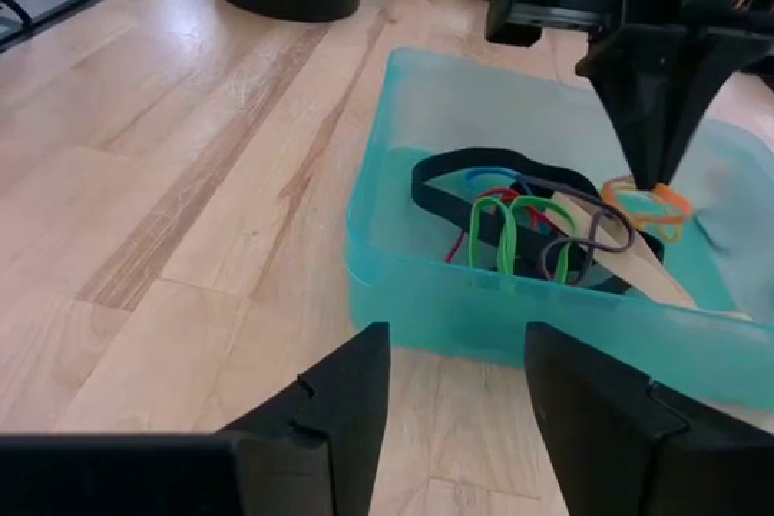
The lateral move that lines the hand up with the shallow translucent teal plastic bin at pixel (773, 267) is 8 in to the right.
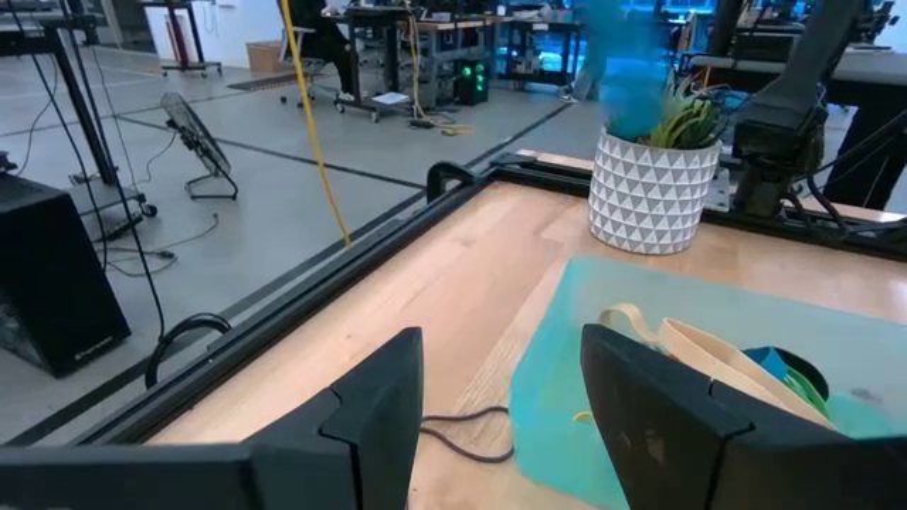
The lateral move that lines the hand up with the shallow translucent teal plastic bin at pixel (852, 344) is 11 in to the right.
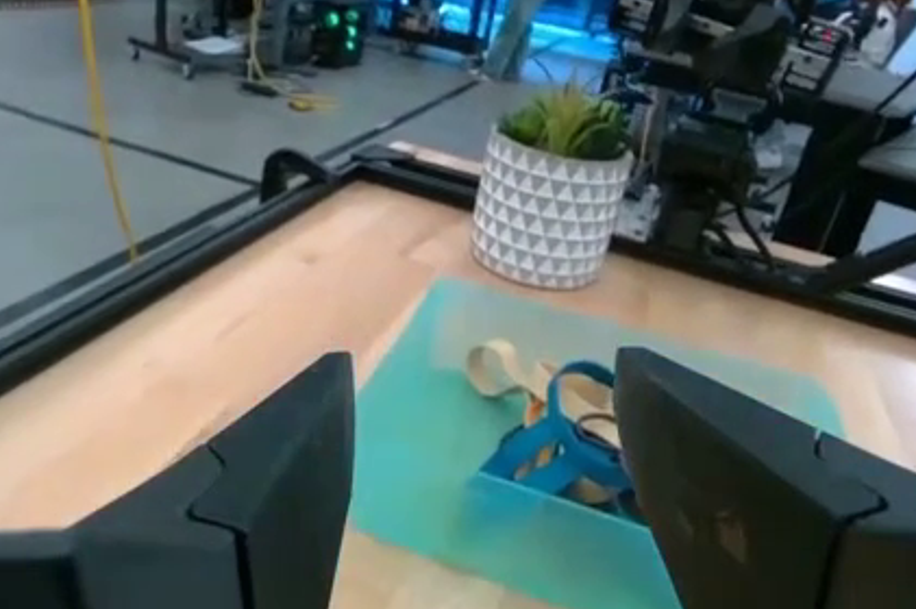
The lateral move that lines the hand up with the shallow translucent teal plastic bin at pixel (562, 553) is 2 in to the right.
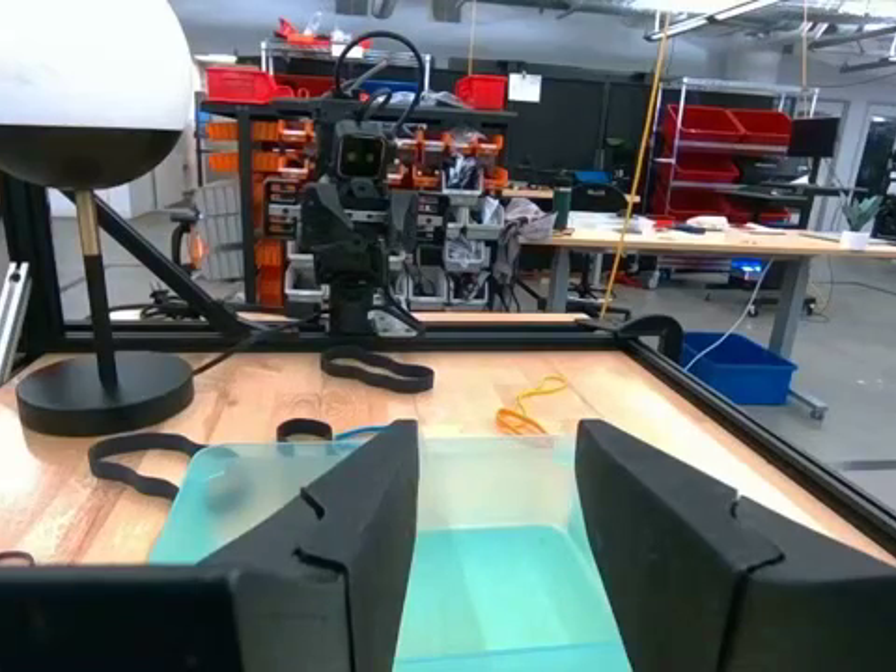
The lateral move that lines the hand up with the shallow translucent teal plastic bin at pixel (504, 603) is 1 in to the right.
